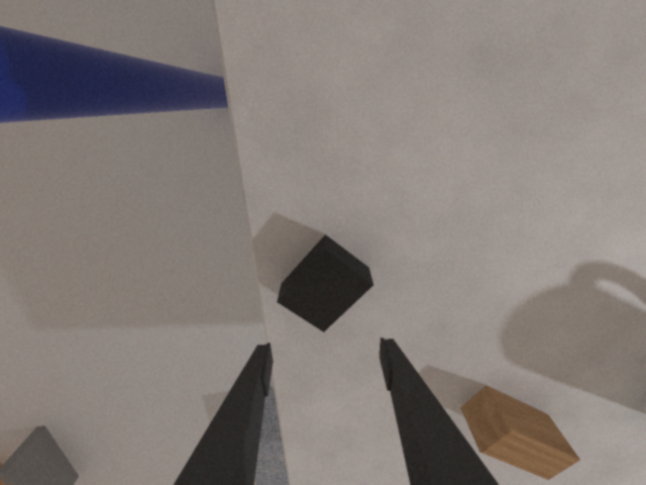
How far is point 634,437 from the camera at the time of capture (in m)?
0.237

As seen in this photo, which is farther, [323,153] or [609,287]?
[609,287]

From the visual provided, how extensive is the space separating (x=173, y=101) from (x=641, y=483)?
819mm

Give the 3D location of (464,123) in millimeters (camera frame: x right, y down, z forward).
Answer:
(66, -56, 141)

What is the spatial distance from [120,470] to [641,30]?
272.6 centimetres

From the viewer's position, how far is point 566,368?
20.6cm

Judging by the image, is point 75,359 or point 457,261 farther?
point 75,359

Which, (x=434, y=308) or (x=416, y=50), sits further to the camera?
(x=434, y=308)

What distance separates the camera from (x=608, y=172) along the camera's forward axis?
0.150 metres

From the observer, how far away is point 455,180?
15.2cm

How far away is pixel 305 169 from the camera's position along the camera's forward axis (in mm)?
150

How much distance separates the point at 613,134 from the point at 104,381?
6.726 ft

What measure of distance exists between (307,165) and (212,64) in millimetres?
1012

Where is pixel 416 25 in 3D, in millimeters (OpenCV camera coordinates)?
(39, -90, 125)

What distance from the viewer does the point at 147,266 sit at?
4.139 feet

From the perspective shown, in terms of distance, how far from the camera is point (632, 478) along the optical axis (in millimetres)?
261

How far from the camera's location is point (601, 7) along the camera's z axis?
0.122 m
